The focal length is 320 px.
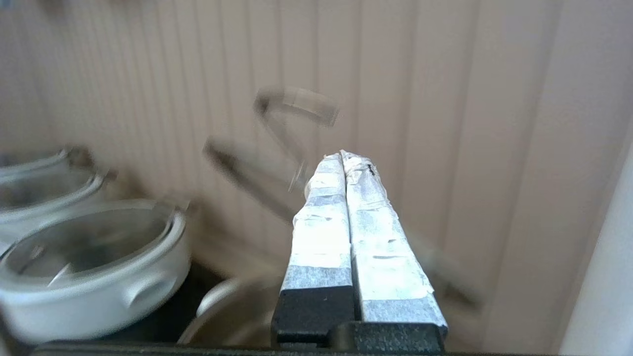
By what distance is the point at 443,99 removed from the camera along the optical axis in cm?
40.0

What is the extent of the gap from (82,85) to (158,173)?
17.42 inches

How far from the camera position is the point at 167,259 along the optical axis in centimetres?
61.5

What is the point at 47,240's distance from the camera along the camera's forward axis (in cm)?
63.5

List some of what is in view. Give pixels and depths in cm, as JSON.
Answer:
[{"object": "wall", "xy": [421, 99], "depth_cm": 41.7}, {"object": "pot", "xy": [222, 316], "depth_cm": 46.5}]

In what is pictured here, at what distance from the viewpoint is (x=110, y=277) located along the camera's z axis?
531 millimetres

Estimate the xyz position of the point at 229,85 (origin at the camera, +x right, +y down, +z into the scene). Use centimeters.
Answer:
(-17.4, -17.8, 62.8)

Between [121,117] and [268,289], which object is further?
[121,117]

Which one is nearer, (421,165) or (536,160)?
(536,160)

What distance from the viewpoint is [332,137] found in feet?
1.698

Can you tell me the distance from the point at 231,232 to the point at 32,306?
0.376 meters

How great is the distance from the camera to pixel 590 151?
330 mm

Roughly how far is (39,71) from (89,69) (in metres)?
0.468

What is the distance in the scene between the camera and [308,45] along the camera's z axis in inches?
19.43

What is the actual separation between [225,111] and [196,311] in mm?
397

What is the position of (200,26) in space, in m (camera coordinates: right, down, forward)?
(-0.230, -0.293, 0.626)

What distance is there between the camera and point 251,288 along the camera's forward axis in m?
0.498

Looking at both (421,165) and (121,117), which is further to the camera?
(121,117)
